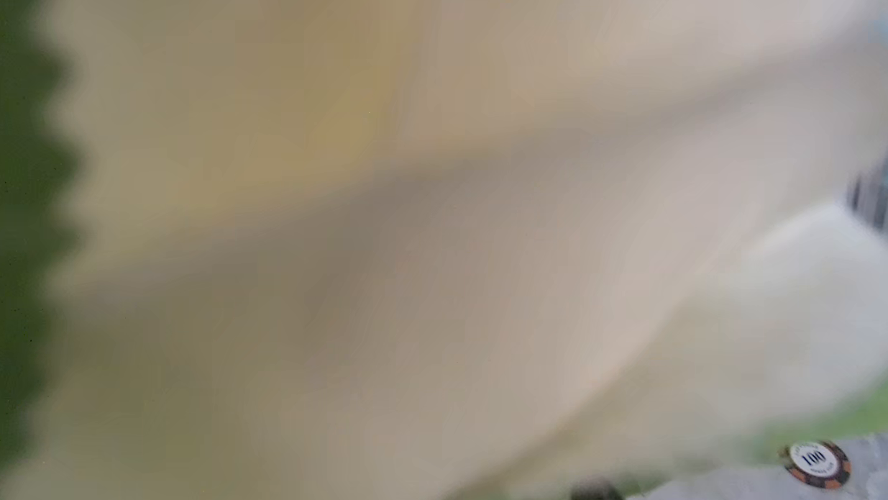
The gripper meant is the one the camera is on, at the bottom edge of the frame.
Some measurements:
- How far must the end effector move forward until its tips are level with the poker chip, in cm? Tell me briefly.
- Still 17.2 cm.
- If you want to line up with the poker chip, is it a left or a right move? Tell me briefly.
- It's right for the poker chip.
